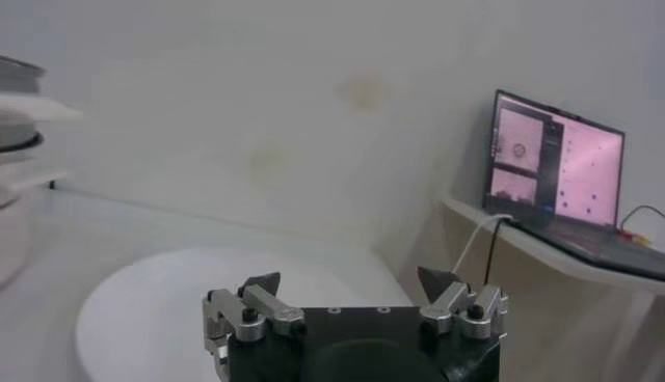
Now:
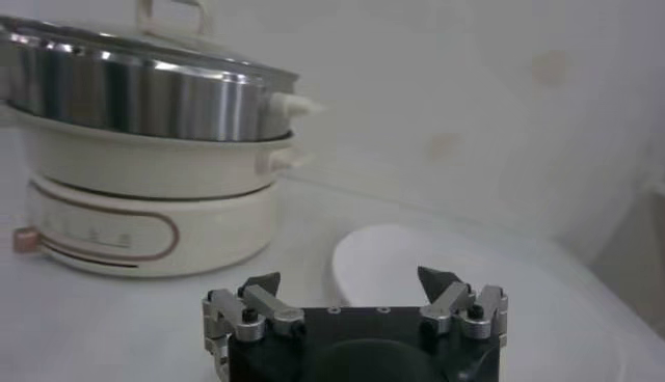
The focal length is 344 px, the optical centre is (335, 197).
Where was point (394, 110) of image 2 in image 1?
[212, 121]
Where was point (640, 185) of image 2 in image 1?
[432, 197]
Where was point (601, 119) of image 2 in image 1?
[401, 140]
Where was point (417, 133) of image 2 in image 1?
[237, 146]
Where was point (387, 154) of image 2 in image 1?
[205, 167]
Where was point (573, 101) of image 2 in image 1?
[379, 123]
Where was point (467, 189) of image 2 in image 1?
[290, 204]
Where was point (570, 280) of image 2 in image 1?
[374, 288]
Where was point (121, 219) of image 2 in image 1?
out of view
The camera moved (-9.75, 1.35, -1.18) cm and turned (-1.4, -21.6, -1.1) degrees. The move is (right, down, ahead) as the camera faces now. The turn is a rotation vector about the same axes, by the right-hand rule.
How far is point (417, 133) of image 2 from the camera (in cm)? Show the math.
Same point in image 1: (237, 146)
Lens distortion: small
Without the rotation = (237, 146) rotated by (1.4, 21.6, 1.1) degrees = (370, 139)
Disparity in x = 370 - 417 = -47 px
Pixels from centre = 370 - 335 = 35 px
Depth = (focal length * move right - pixels from centre * move ahead) / disparity = (344 * (-9.75) - 35 * (-1.18)) / (-47) = (-3354 - (-41.3)) / (-47) = -3312.7 / (-47) = 70.5 cm
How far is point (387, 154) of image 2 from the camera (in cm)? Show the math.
Same point in image 1: (205, 167)
Lens distortion: small
Without the rotation = (205, 167) rotated by (1.4, 21.6, 1.1) degrees = (341, 159)
Disparity in x = 341 - 387 = -46 px
Pixels from centre = 341 - 335 = 6 px
Depth = (focal length * move right - pixels from centre * move ahead) / disparity = (344 * (-9.75) - 6 * (-1.18)) / (-46) = (-3354 - (-7.08)) / (-46) = -3346.92 / (-46) = 72.8 cm
